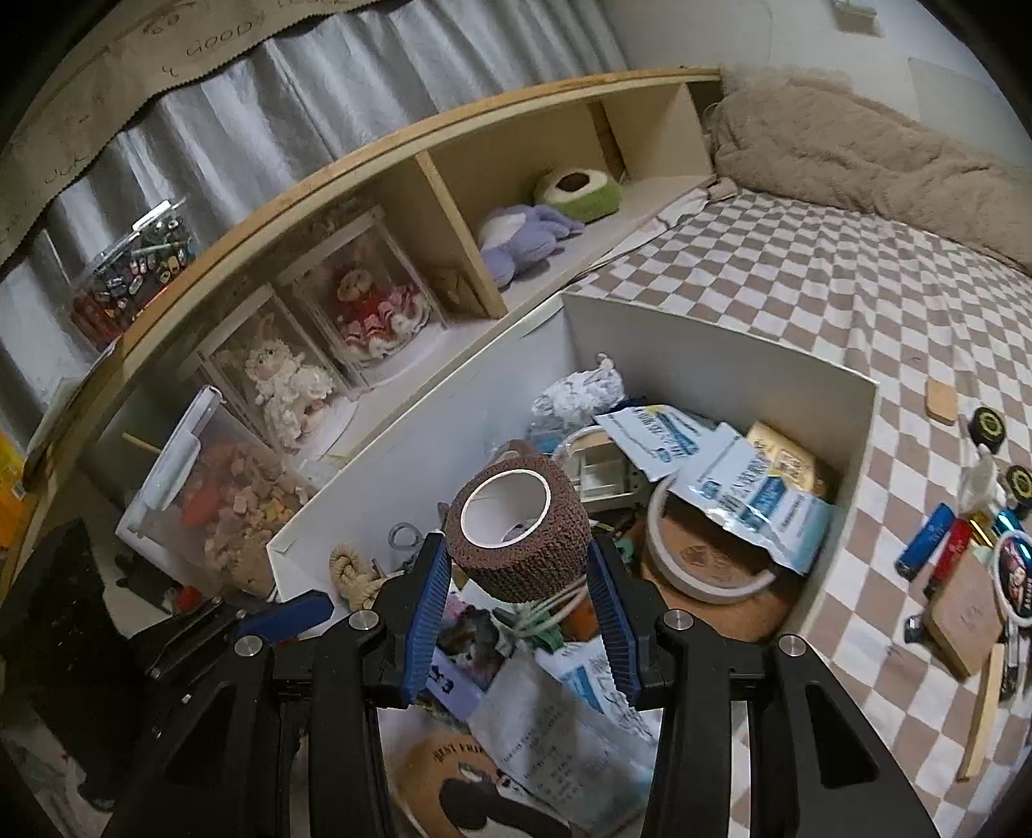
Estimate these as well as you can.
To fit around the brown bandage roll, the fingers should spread 0.039 m.
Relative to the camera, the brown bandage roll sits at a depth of 0.123 m.
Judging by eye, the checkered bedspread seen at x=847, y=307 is 0.348 m from the camera.
